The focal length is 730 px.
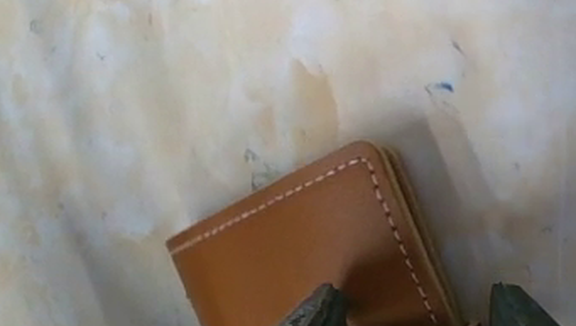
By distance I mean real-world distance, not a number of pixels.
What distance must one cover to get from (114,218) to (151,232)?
0.056 feet

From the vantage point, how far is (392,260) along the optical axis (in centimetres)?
14.9

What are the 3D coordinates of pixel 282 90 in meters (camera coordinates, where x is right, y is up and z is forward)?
(0.000, 0.017, 0.177)

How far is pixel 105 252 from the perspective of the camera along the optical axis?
23.9 cm

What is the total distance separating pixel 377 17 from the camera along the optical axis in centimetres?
15.5

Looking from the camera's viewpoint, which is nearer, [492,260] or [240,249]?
[492,260]

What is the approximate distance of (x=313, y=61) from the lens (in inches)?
6.66

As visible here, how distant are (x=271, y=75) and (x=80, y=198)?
92 mm

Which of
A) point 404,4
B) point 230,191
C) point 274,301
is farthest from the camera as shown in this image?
point 230,191

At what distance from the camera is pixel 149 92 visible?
0.210 m

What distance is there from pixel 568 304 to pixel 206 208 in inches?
4.02

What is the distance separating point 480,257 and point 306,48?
6.2 cm

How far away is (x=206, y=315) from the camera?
185mm

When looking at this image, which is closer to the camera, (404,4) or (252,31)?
(404,4)

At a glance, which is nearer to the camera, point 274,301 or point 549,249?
point 549,249

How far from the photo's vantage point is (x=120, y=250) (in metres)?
0.233

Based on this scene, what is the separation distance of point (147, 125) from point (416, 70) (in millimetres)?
89

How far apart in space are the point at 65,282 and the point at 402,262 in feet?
0.482

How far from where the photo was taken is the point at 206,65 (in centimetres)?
19.2

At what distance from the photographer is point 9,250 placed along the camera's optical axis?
0.277 m

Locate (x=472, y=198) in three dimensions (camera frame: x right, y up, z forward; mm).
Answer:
(38, -7, 147)

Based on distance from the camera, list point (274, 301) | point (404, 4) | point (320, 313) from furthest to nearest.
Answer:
point (274, 301)
point (404, 4)
point (320, 313)

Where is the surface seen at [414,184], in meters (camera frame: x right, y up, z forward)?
(0.028, -0.005, 0.156)
